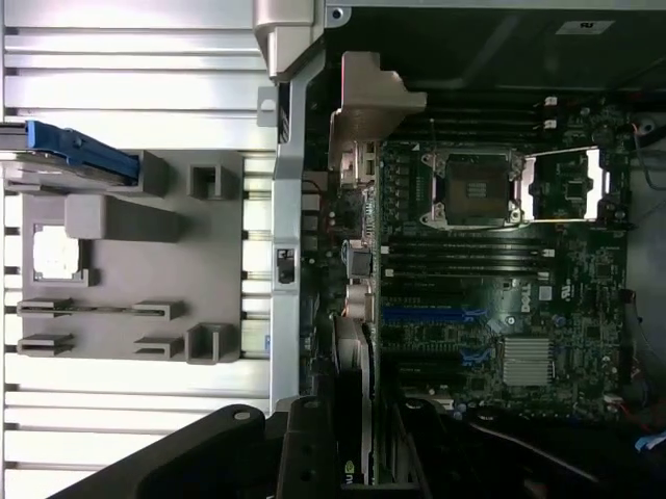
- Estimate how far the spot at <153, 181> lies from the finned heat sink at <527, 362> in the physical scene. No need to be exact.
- 38cm
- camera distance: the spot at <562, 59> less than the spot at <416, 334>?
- yes
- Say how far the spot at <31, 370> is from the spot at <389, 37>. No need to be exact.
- 46cm
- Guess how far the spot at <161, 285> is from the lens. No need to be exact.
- 40cm
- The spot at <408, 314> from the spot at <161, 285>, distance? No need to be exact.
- 24cm
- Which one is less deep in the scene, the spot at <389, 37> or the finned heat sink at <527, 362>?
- the spot at <389, 37>
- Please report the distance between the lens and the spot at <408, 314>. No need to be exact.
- 38cm
